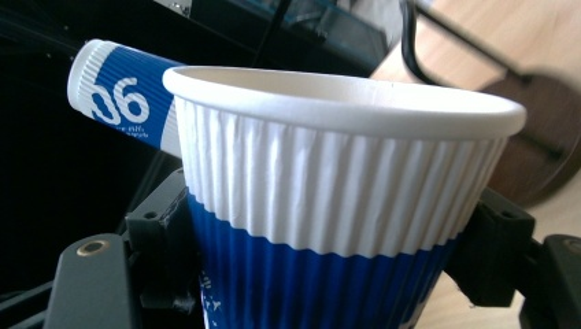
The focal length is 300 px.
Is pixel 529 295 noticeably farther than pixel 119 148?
No

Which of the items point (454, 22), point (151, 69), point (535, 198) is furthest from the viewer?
point (454, 22)

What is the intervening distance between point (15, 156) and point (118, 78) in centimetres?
126.1

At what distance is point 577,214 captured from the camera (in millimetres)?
167

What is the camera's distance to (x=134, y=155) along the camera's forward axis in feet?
3.968

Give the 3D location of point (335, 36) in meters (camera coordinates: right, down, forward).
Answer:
(0.245, -0.692, 1.608)

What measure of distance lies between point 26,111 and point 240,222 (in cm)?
140.1

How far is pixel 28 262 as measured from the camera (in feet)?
3.844

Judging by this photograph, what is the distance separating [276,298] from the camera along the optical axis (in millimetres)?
60

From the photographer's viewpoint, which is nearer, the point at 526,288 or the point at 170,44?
the point at 526,288

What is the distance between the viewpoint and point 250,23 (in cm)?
135.1

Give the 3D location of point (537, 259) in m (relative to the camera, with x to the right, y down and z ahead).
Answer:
(0.053, 0.020, 0.063)

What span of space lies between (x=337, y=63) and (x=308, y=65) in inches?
5.68

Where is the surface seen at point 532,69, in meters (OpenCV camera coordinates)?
(0.183, -0.071, 0.222)

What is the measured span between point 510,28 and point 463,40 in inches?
4.09

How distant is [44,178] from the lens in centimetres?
113.4

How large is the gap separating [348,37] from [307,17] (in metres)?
0.299

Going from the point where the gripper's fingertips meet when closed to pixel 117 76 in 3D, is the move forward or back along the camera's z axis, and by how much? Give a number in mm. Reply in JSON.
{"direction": "forward", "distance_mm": 94}

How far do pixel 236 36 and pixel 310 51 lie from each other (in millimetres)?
350

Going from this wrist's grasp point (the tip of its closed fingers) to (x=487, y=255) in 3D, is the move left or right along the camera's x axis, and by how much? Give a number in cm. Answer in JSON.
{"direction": "right", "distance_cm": 3.6}

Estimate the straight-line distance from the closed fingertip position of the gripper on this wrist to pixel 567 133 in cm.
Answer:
17.0

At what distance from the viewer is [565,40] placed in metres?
0.208

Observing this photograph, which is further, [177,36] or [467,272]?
[177,36]

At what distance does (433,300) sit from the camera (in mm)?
234

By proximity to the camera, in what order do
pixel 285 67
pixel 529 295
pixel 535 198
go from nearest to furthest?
pixel 529 295, pixel 535 198, pixel 285 67

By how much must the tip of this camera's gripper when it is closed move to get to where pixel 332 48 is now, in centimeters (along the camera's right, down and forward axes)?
(19.7, -56.5, 132.6)

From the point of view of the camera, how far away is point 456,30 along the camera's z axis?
19.2cm
